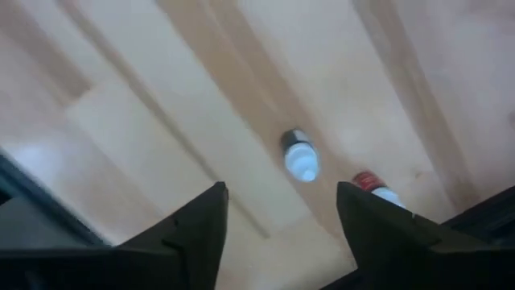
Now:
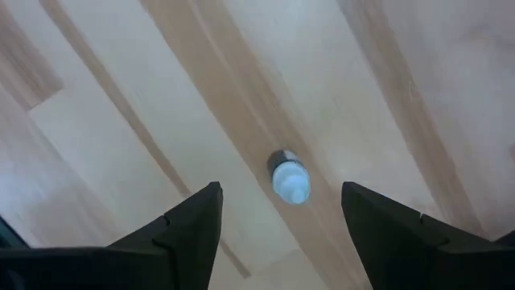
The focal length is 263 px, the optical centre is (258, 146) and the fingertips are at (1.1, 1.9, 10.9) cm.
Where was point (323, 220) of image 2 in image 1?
[331, 190]
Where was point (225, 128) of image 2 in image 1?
[239, 112]
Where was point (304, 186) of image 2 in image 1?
[314, 165]
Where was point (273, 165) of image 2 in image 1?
[284, 144]
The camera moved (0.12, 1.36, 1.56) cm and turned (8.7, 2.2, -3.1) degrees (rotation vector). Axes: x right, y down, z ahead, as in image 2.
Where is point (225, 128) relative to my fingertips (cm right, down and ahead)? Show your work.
In image 1: (239, 112)
Lens distortion: small
Without the rotation = (239, 112) rotated by (-8.7, -2.2, 3.1) degrees = (230, 151)
Disparity in y = 151 - 128 = 23 px
Pixels from centre = 151 - 146 = 5 px
Depth = (focal length * move down - pixels from centre * move ahead) / disparity = (263 * 1.36 - 5 * 1.56) / 23 = (357.68 - 7.8) / 23 = 349.88 / 23 = 15.2 cm
Right of the camera = (x - centre x) * depth / focal length = (225 - 258) * 15.2 / 263 = -1.9 cm
Down from the camera = (y - centre y) * depth / focal length = (128 - 146) * 15.2 / 263 = -1.0 cm
From the fingertips = (right, down, depth) - fingertips = (-1.9, -1.0, 15.2) - (1.1, 1.9, 10.9) = (-3.0, -2.9, 4.3) cm
Between the fingers? no
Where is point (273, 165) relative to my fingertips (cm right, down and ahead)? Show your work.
In image 1: (284, 144)
Lens distortion: small
Without the rotation = (284, 144) rotated by (-8.7, -2.2, 3.1) degrees = (273, 185)
Disparity in y = 185 - 165 = 20 px
Pixels from centre = 185 - 146 = 39 px
Depth = (focal length * move down - pixels from centre * move ahead) / disparity = (263 * 1.36 - 39 * 1.56) / 20 = (357.68 - 60.84) / 20 = 296.84 / 20 = 14.8 cm
Right of the camera = (x - centre x) * depth / focal length = (273 - 258) * 14.8 / 263 = 0.8 cm
Down from the camera = (y - centre y) * depth / focal length = (165 - 146) * 14.8 / 263 = 1.1 cm
From the fingertips = (right, down, depth) - fingertips = (0.8, 1.1, 14.8) - (1.1, 1.9, 10.9) = (-0.3, -0.8, 3.9) cm
Between the fingers? no
